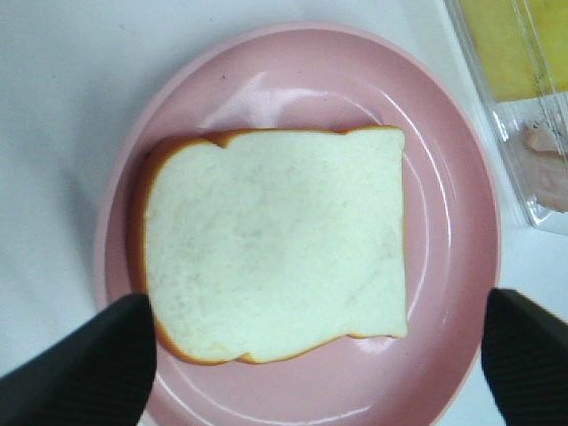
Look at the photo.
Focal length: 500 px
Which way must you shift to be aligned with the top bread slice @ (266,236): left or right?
It's left for the top bread slice @ (266,236).
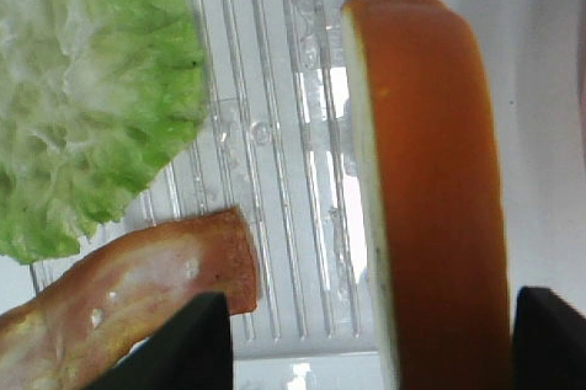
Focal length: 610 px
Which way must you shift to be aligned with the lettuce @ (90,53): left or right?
It's left for the lettuce @ (90,53).
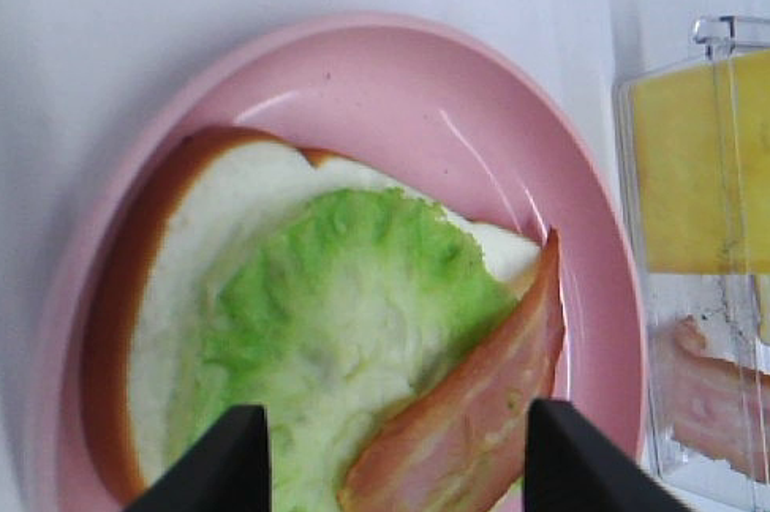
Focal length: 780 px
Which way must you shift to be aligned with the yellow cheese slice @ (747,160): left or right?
It's right for the yellow cheese slice @ (747,160).
